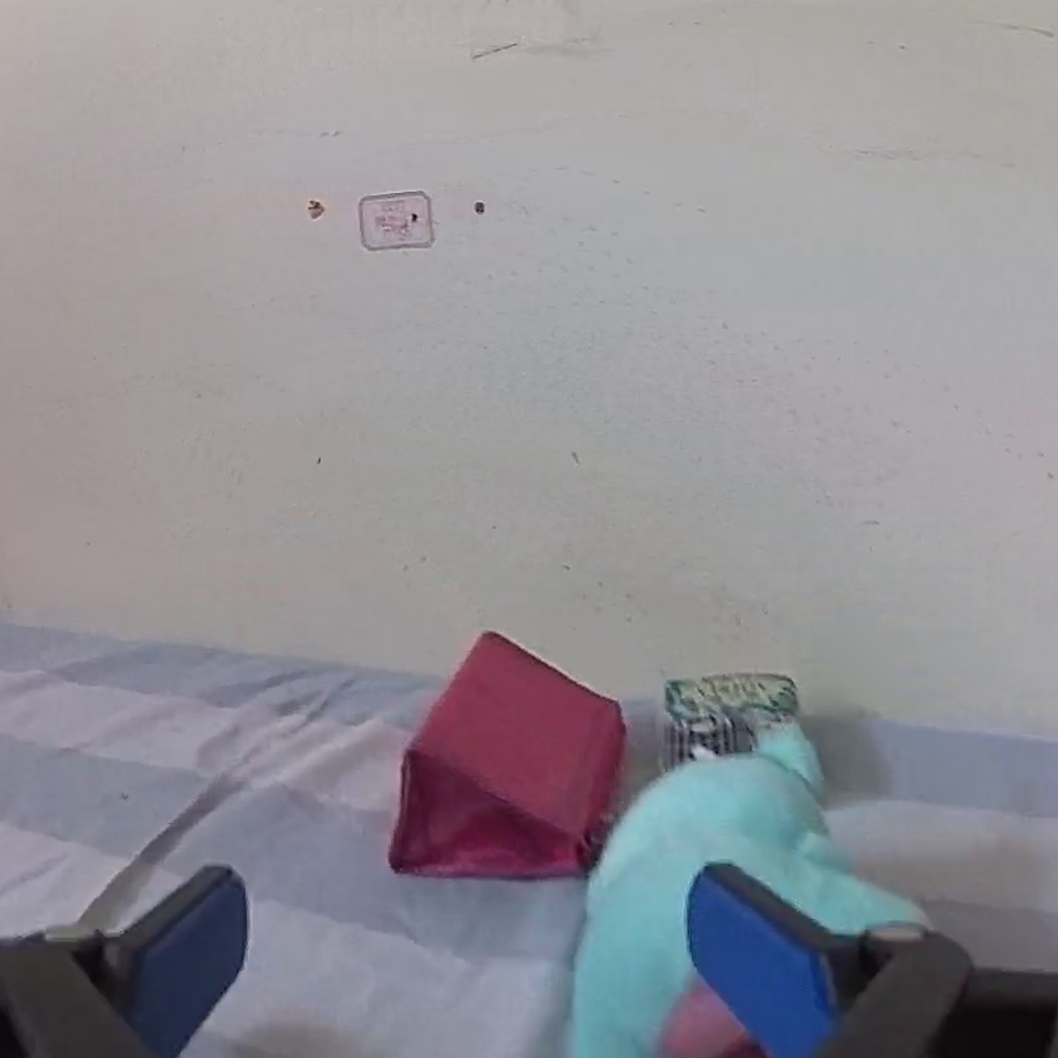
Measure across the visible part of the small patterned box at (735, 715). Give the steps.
Real span ~ 5.0 cm
Endpoints: (668, 722), (797, 709)
Span in the image = sqrt((797 - 668)**2 + (722 - 709)**2) = 130 px
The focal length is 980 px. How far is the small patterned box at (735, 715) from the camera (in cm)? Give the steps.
Distance = focal length * real span / span in the image = 980 * 5.0 / 130 = 37.7 cm
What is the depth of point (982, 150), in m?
0.282
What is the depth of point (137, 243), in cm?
42.3
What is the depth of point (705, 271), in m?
0.343
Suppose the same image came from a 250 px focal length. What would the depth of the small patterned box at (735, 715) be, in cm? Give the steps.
Distance = focal length * real span / span in the image = 250 * 5.0 / 130 = 9.6 cm
